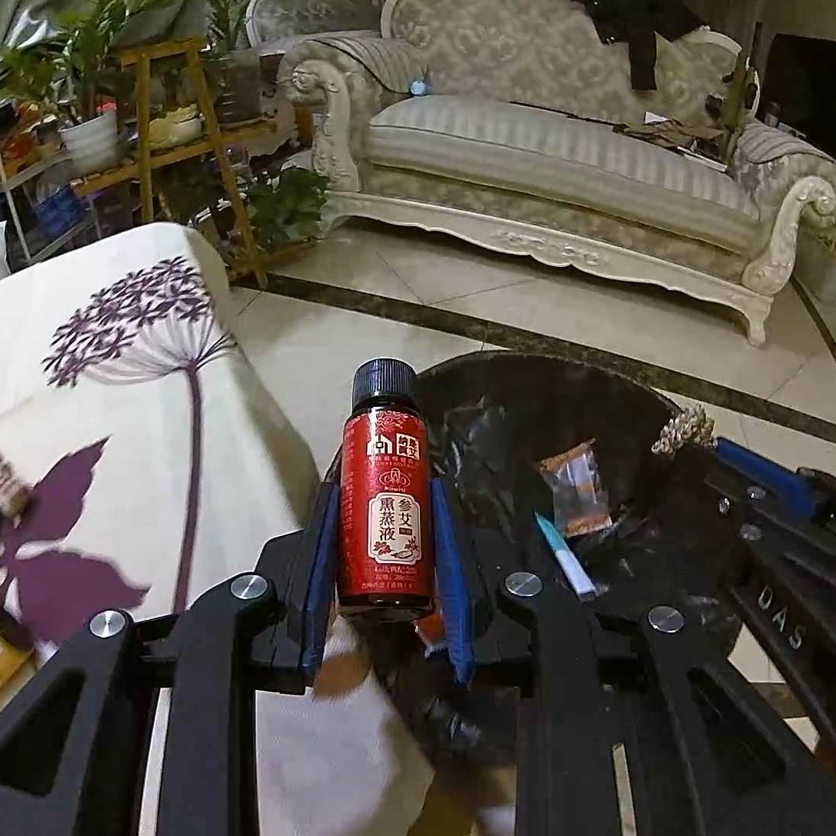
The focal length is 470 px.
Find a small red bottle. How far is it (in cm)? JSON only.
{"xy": [384, 566], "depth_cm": 10.0}
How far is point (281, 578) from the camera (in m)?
0.08
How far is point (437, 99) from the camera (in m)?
1.39
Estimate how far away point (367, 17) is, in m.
3.06
